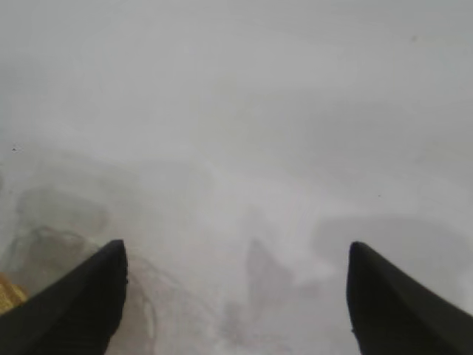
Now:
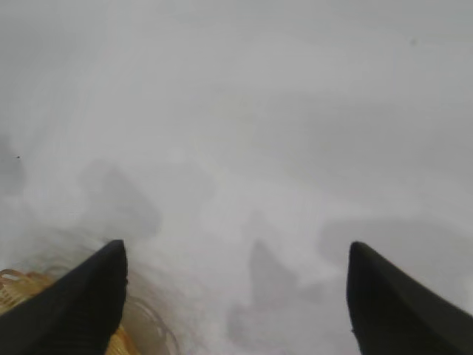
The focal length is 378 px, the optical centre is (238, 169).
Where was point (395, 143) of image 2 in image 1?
[393, 142]
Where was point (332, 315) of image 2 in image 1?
[328, 312]
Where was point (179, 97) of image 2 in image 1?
[178, 93]
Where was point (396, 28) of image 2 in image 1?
[396, 26]
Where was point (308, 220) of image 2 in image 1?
[305, 217]
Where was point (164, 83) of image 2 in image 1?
[162, 78]
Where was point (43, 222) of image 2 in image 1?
[39, 216]
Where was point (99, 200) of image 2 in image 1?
[96, 194]
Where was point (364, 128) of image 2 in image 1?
[362, 126]
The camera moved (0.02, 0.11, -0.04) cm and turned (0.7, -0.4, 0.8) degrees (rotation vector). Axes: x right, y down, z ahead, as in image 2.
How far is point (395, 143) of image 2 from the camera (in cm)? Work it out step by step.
Same point in image 1: (393, 142)
Lens distortion: small
Without the rotation = (393, 142) rotated by (-0.7, 0.4, -0.8) degrees = (396, 144)
Parallax in x = 396 - 395 = 1 px, too small to triangulate
Estimated depth ≈ 23.6 cm
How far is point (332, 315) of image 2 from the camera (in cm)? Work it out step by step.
Same point in image 1: (328, 312)
Lens distortion: small
Without the rotation = (328, 312) rotated by (-0.7, 0.4, -0.8) degrees = (333, 316)
Parallax in x = 333 - 332 = 1 px, too small to triangulate
Estimated depth ≈ 21.8 cm
